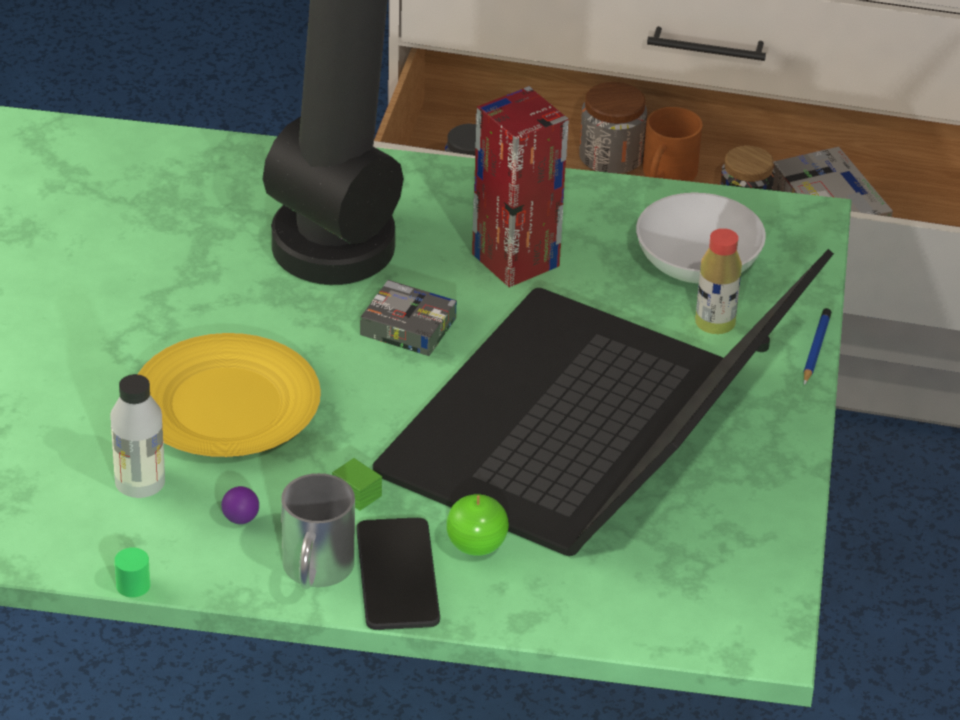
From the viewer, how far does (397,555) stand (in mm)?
2860

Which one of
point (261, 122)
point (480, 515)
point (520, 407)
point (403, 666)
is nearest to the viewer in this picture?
point (480, 515)

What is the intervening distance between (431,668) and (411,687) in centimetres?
4.2

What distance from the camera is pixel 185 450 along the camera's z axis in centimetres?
295.5

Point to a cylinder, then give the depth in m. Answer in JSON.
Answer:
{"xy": [132, 572], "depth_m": 2.795}

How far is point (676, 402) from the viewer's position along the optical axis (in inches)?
119.70

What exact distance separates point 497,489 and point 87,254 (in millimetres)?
585

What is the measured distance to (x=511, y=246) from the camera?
3158 mm

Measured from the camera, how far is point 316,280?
10.443 feet

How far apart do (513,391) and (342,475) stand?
23.0 cm

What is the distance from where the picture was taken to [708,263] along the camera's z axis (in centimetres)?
309.7

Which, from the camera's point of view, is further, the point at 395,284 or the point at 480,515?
the point at 395,284

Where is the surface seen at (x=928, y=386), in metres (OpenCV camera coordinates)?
(0.621, 0.037, 4.071)

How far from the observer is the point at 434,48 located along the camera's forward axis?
3.896 metres

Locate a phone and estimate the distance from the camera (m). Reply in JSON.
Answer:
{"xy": [397, 573], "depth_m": 2.841}

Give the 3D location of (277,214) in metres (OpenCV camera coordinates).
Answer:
(-0.222, -0.160, 3.226)

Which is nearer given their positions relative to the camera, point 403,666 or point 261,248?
point 261,248

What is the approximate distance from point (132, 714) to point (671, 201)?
0.979 metres

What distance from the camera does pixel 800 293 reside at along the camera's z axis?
2.891m
